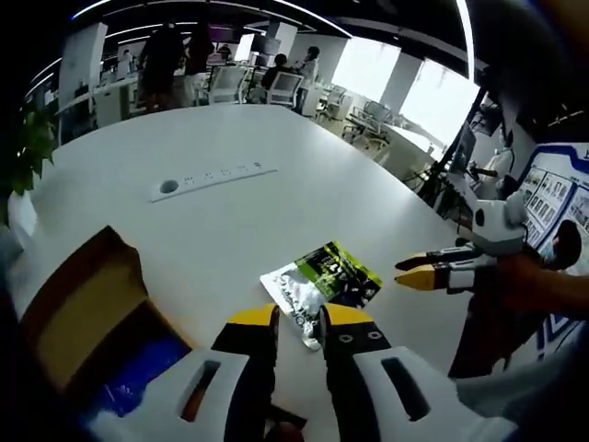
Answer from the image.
Query: pixel (409, 219) or pixel (187, 193) nearer to camera
Result: pixel (187, 193)
Query: What's the distance to pixel (391, 207) from the camera position?
Result: 48.6 centimeters
Query: How much extra depth does pixel (380, 143) have over pixel (236, 214)?
Result: 323.4 centimeters
Query: From this vantage point, how far off is pixel (205, 101)?
Result: 193.7 centimeters
Query: how far is it pixel (404, 264) to pixel (391, 207)
Result: 29.3 centimeters
Query: Could you estimate how far pixel (404, 264) is from the camera?
Result: 22.9 centimeters
Query: How far from pixel (205, 101) is pixel (380, 143)?
Result: 327.5 centimeters
